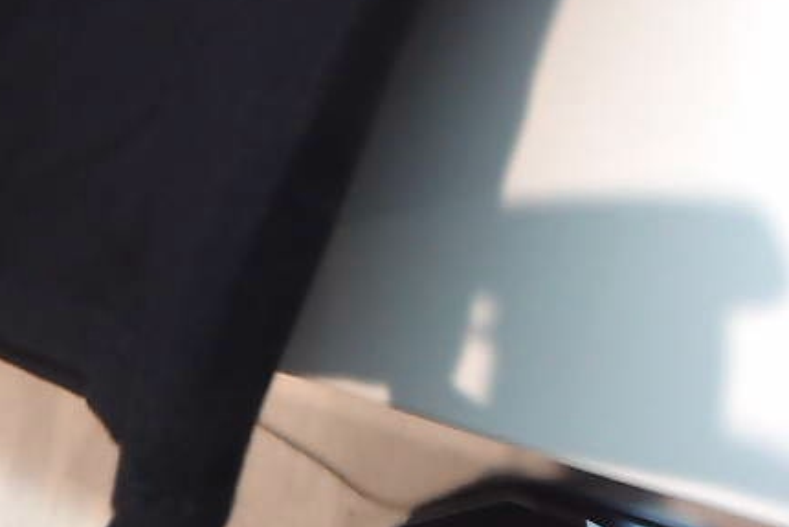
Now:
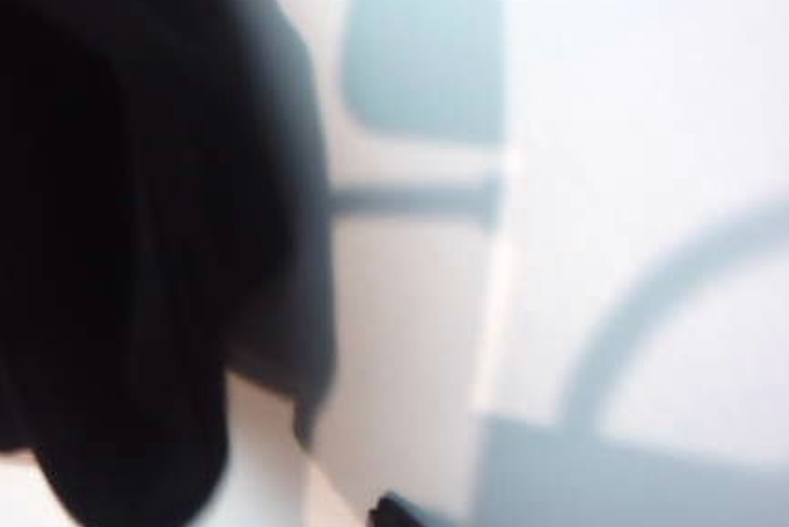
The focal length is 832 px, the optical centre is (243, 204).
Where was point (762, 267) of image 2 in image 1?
out of view
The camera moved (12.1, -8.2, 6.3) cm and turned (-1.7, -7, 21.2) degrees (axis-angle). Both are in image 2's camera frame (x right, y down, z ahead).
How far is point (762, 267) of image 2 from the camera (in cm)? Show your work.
In image 1: out of view, so can't triangulate
Depth ≈ 7.5 cm
